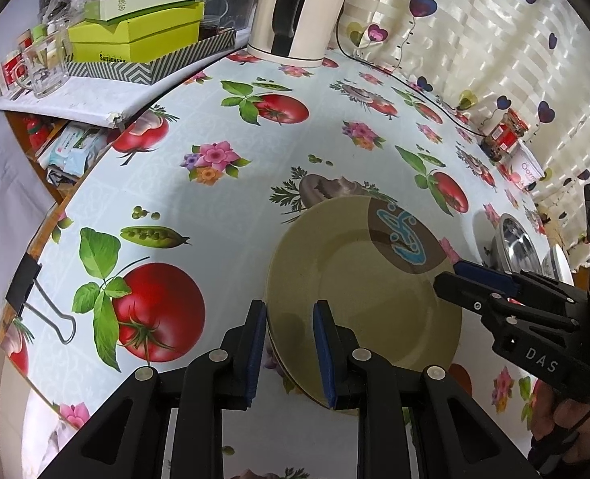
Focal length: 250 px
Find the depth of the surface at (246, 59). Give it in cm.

32.7 cm.

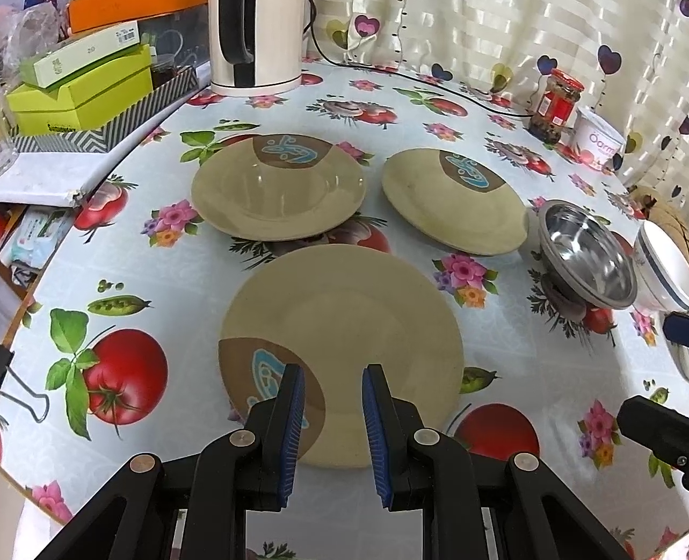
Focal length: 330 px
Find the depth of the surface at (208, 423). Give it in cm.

16.4 cm.

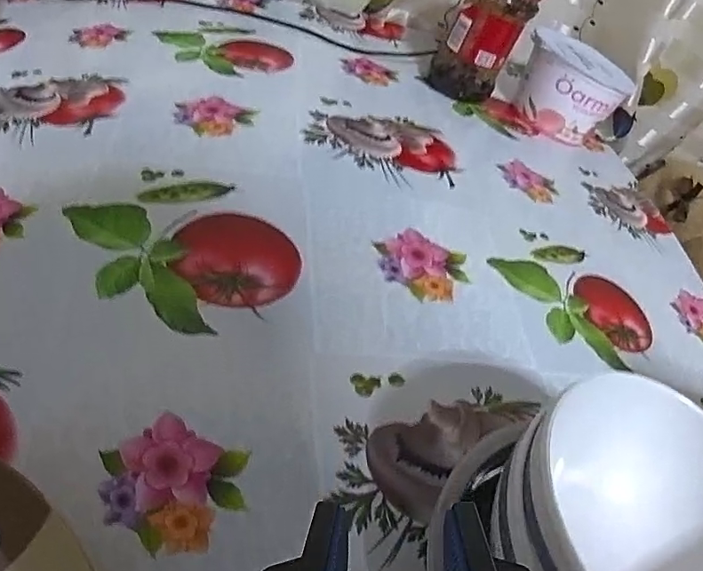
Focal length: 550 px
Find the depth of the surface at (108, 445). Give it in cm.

18.9 cm.

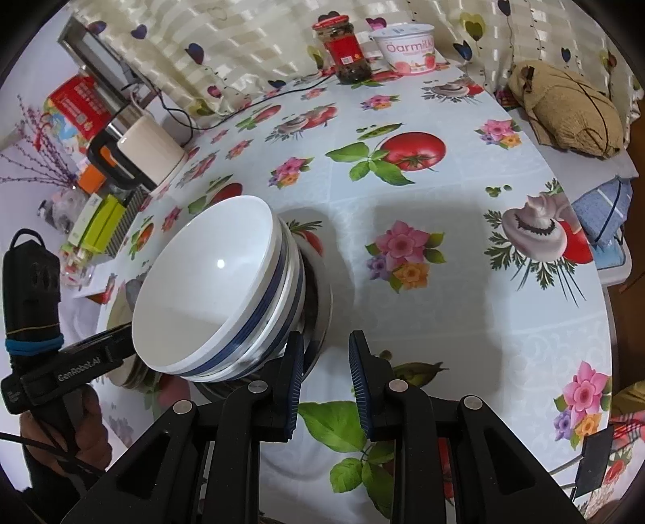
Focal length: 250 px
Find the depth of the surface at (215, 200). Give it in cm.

32.2 cm.

